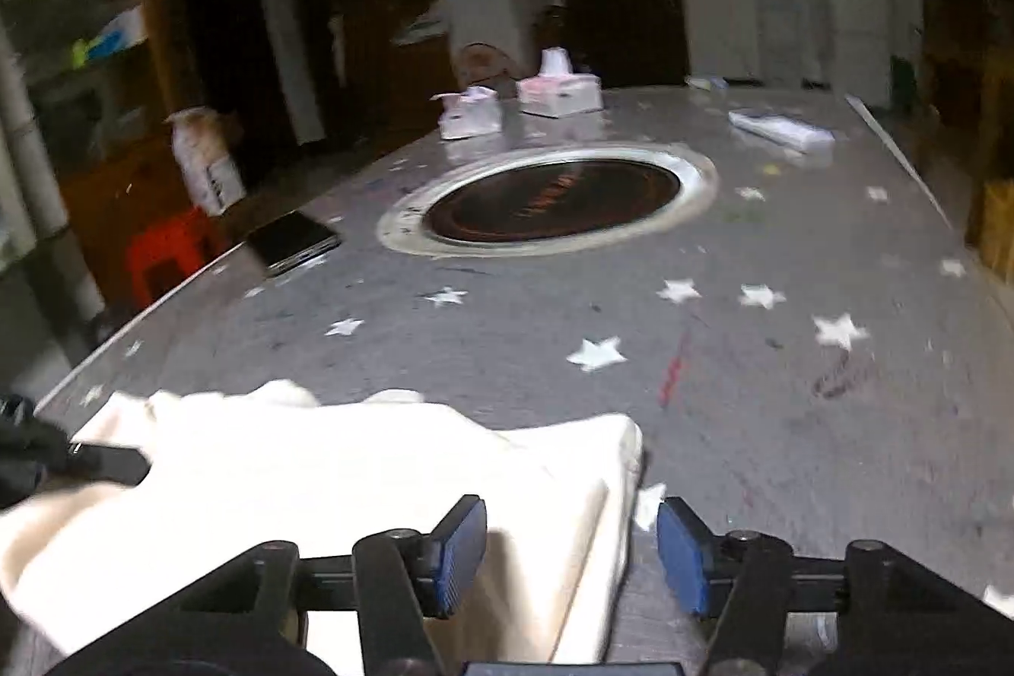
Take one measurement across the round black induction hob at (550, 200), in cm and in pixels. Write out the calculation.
Physical size ≈ 23.8 cm
Endpoints: (425, 216), (680, 184)
Size in the image = √((680 - 425)² + (216 - 184)²) = 257 px
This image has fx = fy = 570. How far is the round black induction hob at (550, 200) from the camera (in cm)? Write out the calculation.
Depth = focal length · physical size / size in the image = 570 · 23.8 / 257 = 52.8 cm
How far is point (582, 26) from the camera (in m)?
4.236
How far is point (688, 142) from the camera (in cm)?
59.7
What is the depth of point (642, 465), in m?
0.214
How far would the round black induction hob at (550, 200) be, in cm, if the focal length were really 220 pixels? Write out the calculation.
Depth = focal length · physical size / size in the image = 220 · 23.8 / 257 = 20.4 cm
